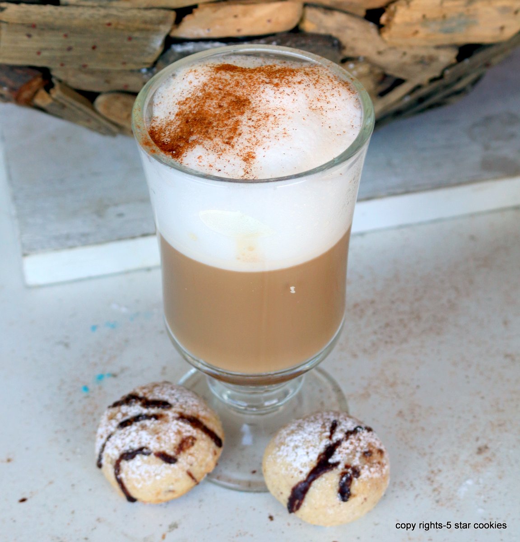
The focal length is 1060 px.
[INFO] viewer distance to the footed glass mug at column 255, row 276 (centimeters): 36
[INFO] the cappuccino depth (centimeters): 34
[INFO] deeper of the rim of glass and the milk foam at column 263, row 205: rim of glass
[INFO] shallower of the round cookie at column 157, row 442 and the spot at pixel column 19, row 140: round cookie at column 157, row 442
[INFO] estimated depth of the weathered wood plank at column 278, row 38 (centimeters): 44
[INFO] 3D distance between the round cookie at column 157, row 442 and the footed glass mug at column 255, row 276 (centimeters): 7
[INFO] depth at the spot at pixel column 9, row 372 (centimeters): 45
